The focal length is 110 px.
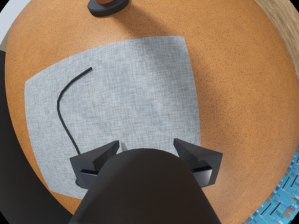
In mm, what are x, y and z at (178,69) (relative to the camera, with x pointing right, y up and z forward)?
(45, 67, 162)

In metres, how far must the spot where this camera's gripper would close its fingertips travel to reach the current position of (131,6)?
0.26

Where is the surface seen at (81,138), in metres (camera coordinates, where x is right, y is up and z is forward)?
(-0.118, -0.045, 0.164)

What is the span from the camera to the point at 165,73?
0.16 meters

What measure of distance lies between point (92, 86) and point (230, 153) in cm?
28.8

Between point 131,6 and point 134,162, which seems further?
point 131,6

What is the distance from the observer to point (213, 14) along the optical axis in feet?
0.52

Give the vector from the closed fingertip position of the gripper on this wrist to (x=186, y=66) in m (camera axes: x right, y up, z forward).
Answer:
(0.063, 0.117, 0.009)

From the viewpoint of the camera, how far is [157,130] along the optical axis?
167 millimetres

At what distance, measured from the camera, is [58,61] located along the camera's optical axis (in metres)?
0.15

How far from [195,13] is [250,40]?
0.17 meters

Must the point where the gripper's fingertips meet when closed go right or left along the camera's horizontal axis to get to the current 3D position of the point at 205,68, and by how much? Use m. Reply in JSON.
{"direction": "right", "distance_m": 0.100}

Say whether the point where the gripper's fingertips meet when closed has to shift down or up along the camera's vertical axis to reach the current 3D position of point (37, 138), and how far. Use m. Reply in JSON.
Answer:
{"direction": "down", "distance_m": 0.019}

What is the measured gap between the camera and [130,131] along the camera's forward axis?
16.5 centimetres

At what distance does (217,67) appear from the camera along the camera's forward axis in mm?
165

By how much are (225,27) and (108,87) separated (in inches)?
11.25

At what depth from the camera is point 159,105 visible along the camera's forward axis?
0.17 m

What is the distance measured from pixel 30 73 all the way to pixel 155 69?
12.19 inches

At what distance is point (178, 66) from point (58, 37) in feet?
0.89

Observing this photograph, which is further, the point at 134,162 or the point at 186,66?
the point at 186,66

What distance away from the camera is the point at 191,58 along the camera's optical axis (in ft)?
0.53

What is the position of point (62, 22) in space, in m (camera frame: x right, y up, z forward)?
(-0.212, 0.216, 0.148)

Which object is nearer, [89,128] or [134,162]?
[134,162]

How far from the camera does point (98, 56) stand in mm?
157

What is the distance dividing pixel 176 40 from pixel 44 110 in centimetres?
28.8
